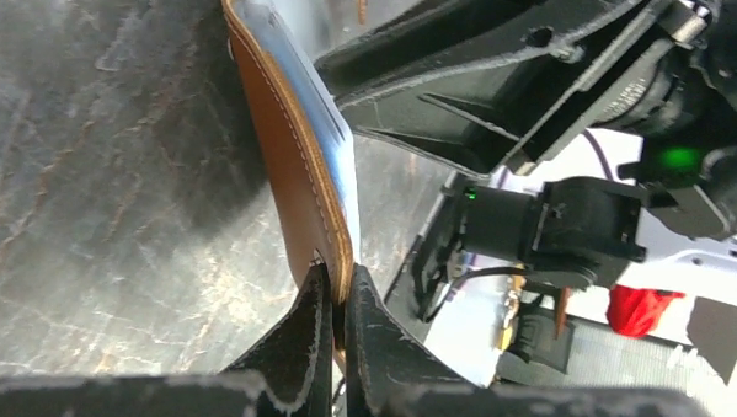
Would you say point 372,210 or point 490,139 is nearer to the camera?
point 490,139

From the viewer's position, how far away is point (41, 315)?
0.452ft

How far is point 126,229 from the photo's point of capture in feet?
0.520

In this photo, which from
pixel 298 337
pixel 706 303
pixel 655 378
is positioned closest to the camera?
pixel 298 337

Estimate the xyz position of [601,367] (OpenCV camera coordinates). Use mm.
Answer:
(1777, 1218, 4133)

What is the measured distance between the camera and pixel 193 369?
20.1 centimetres

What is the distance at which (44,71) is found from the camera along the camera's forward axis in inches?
4.98

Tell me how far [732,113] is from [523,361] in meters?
4.270

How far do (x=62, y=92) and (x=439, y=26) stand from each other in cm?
13.8

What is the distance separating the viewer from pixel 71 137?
0.136 meters

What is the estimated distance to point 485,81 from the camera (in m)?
0.209

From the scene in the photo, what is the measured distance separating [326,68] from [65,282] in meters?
0.118

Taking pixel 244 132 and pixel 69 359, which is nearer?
pixel 69 359

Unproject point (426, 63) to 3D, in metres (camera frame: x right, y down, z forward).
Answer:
(0.021, -0.053, 0.195)

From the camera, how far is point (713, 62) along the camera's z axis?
9.49 inches

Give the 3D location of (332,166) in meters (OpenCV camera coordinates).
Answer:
(-0.008, -0.010, 0.123)

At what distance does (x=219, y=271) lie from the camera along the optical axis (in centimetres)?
20.4

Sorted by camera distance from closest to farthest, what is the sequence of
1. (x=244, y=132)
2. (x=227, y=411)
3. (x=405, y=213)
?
(x=227, y=411), (x=244, y=132), (x=405, y=213)

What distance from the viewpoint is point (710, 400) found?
4.040 metres

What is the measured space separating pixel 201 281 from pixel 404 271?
0.227 meters

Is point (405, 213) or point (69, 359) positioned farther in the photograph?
point (405, 213)

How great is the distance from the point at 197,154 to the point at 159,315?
5.7 cm

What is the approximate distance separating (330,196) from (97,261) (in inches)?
3.11
